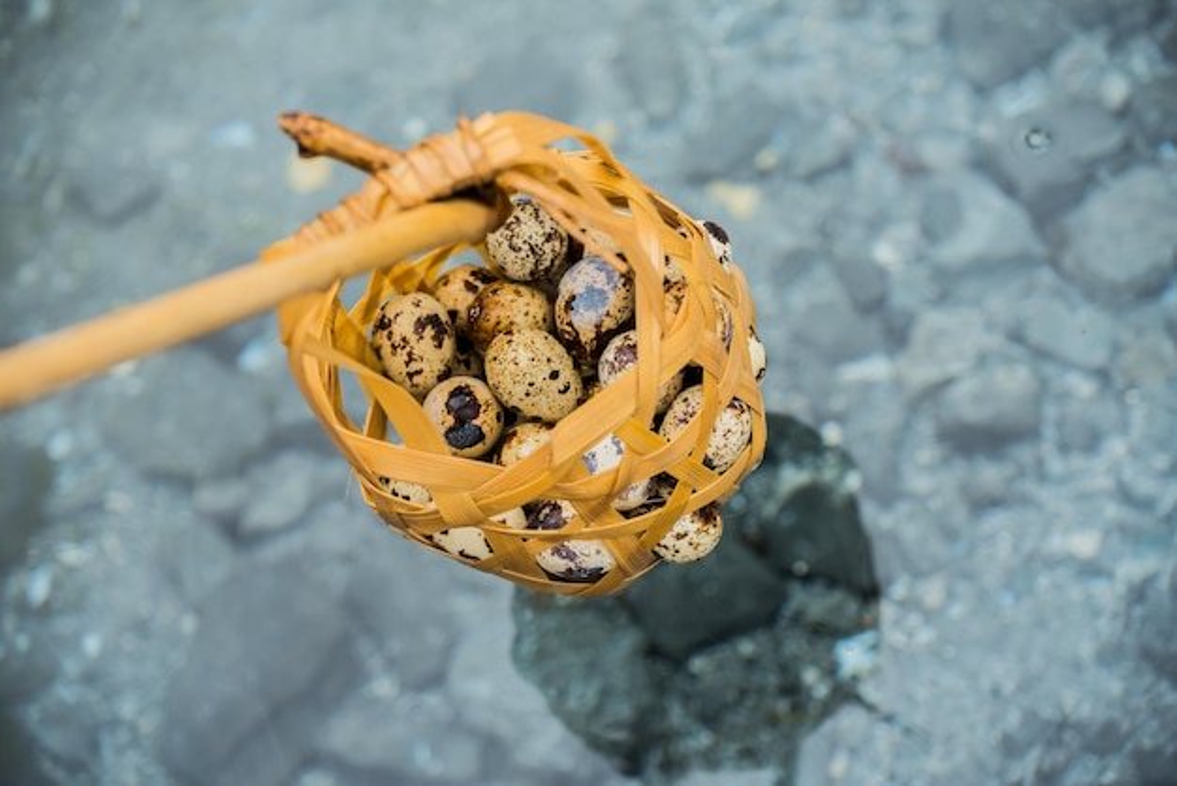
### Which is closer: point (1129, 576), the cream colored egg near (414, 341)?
It looks like the cream colored egg near (414, 341) is nearer.

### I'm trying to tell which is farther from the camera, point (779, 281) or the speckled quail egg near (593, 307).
Point (779, 281).

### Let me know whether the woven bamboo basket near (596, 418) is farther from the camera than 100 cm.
no

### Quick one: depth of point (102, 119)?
Close to 79.3 cm.

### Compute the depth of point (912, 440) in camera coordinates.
69.5 cm from the camera.

